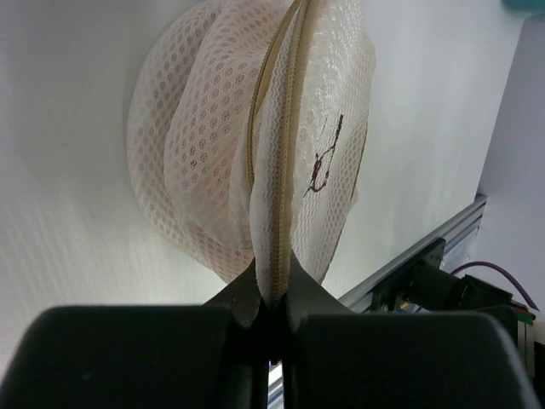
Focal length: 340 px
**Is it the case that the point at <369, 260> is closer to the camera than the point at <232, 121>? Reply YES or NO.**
NO

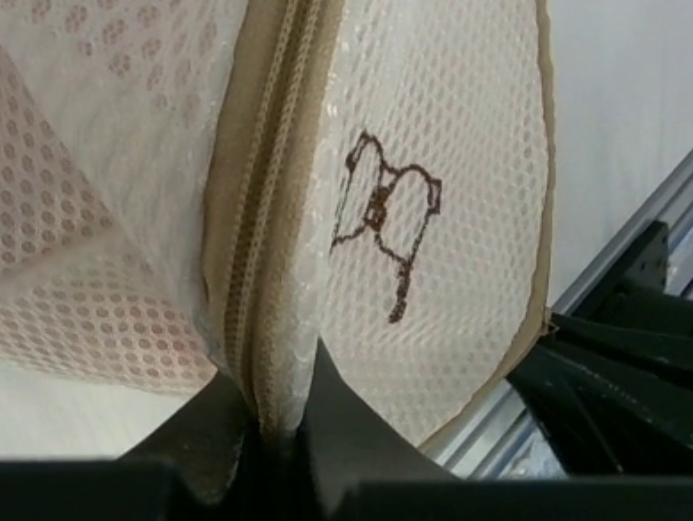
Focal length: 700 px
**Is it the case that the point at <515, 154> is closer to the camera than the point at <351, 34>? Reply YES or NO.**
NO

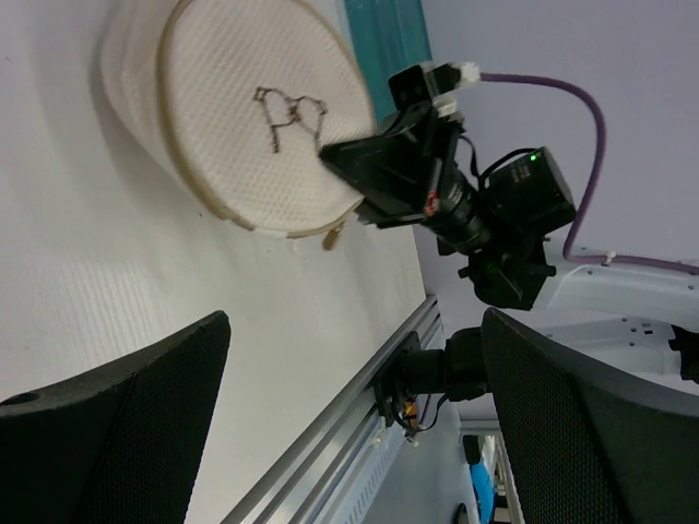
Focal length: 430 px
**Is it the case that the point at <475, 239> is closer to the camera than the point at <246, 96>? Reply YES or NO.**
NO

